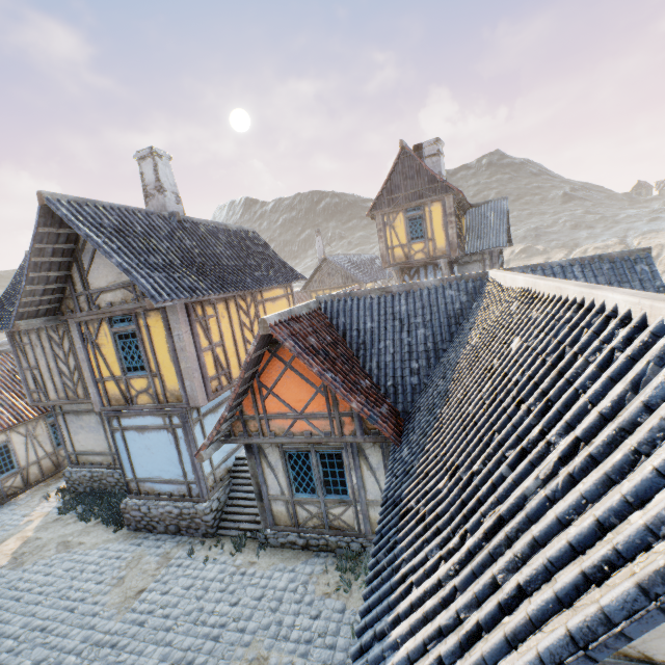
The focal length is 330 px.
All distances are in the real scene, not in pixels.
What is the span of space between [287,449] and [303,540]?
8.46 feet

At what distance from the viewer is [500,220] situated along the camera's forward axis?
20.3m

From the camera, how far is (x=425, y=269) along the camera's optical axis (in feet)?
64.8

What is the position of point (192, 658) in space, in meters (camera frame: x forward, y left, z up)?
(6.65, 2.79, -6.51)

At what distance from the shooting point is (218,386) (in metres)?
10.1

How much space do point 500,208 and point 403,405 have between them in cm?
1848

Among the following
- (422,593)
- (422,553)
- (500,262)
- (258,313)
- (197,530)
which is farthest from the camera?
(500,262)

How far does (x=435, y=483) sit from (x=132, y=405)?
950 cm

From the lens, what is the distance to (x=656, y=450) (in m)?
1.70

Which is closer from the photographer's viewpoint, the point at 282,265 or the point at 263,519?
the point at 263,519

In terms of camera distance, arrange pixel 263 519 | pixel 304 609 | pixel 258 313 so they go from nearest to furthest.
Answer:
pixel 304 609, pixel 263 519, pixel 258 313

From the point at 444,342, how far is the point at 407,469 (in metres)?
3.69

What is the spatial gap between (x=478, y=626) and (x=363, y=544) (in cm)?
721

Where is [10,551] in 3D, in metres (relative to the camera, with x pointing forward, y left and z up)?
(10.77, 10.41, -7.08)

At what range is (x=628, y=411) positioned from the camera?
1.92m

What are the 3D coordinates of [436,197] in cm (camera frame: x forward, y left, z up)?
(1700, -534, 688)

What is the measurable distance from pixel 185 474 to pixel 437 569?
359 inches

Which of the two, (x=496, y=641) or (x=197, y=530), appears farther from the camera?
(x=197, y=530)

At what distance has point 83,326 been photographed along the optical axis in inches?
393

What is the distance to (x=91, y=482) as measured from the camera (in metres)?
13.3

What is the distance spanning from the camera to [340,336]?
8719 millimetres

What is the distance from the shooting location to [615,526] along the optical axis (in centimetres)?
166

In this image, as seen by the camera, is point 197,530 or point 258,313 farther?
point 258,313
